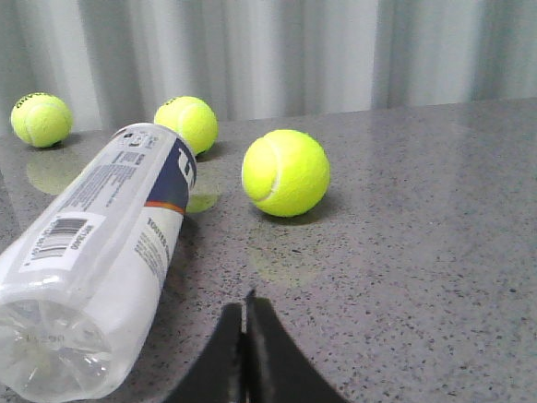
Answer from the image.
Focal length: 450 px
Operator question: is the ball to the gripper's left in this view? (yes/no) No
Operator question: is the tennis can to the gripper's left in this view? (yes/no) Yes
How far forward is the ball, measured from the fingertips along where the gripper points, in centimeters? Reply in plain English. That'd be 21.1 cm.
